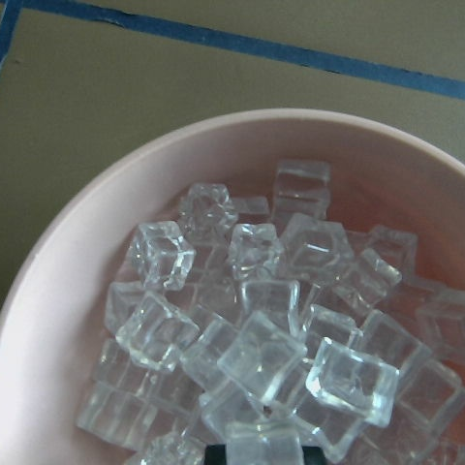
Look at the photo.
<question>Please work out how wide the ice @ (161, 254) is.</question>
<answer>Roughly 3.0cm.</answer>
